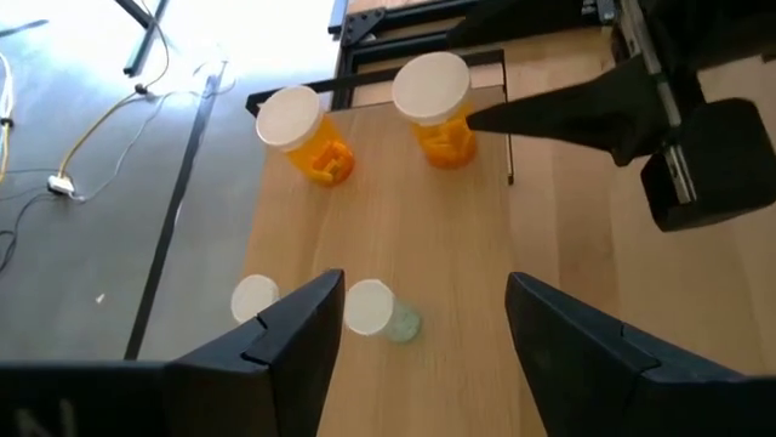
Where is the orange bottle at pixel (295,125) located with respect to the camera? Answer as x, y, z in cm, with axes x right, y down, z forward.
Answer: [-6.5, -6.6, 26.7]
